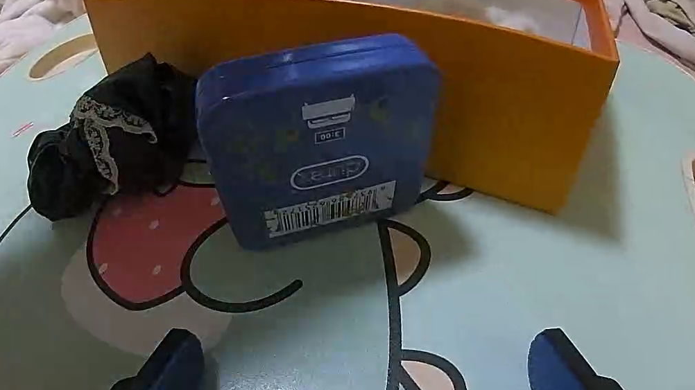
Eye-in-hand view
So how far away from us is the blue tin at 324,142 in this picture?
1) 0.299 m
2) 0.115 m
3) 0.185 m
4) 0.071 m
2
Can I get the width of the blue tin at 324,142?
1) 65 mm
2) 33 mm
1
